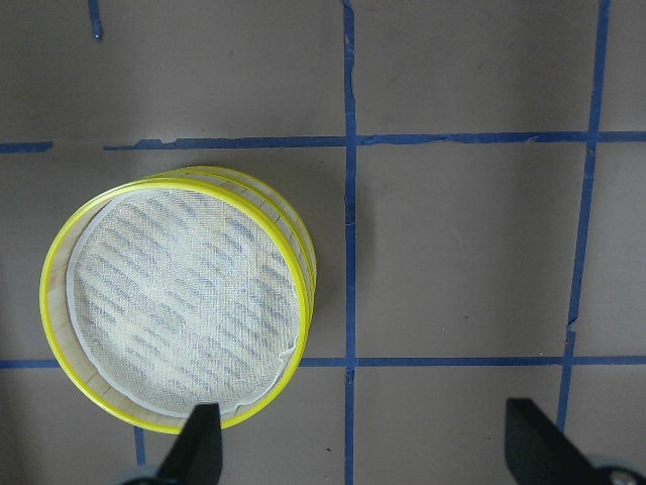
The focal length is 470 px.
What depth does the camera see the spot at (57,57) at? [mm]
From the lens, the spot at (57,57) is about 453 mm away.
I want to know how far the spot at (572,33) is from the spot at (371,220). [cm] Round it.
From the spot at (572,33) to the spot at (371,220) it is 26 cm.
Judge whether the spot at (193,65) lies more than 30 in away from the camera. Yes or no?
No
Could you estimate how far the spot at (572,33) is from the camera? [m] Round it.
The spot at (572,33) sits 0.44 m from the camera.
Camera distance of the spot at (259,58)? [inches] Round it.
In this image, the depth of the spot at (259,58) is roughly 18 in.
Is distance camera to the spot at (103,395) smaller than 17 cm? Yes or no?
No
